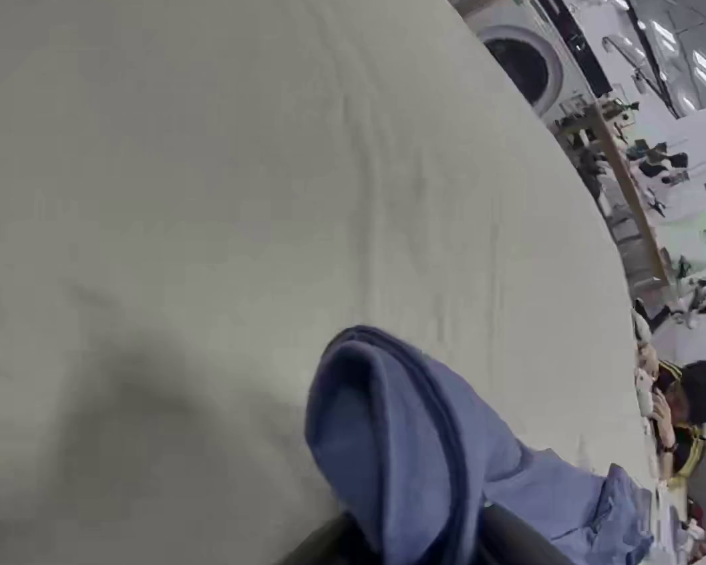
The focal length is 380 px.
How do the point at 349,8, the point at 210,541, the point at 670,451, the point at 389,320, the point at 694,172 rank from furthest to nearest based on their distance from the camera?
1. the point at 694,172
2. the point at 670,451
3. the point at 349,8
4. the point at 389,320
5. the point at 210,541

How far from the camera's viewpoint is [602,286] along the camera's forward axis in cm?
80.1

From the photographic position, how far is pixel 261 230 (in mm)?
202

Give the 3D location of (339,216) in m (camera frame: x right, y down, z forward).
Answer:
(-0.009, -0.043, 0.248)

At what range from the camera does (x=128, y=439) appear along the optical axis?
0.127m

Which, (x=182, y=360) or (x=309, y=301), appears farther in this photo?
(x=309, y=301)

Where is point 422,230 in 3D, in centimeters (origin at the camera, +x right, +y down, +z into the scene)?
(5.7, -4.4, 31.1)

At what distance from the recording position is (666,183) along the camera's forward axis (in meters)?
3.312

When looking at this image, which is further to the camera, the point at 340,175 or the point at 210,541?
the point at 340,175

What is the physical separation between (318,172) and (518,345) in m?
0.271

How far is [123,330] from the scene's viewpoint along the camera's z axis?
13.9 centimetres

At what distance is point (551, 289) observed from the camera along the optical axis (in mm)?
501

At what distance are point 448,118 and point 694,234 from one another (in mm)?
5692

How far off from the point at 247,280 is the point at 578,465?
462mm

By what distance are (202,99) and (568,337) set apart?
535mm

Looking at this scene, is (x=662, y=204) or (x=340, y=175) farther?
(x=662, y=204)

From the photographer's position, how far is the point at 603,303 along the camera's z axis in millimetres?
756

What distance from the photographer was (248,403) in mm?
168

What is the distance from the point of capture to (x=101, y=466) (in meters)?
0.116

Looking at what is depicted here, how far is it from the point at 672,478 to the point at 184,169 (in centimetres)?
138.3

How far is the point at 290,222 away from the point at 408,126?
202 mm

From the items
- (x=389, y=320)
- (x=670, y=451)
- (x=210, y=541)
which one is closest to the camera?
(x=210, y=541)

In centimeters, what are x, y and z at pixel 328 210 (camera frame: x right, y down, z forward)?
(-1.6, -4.6, 24.3)
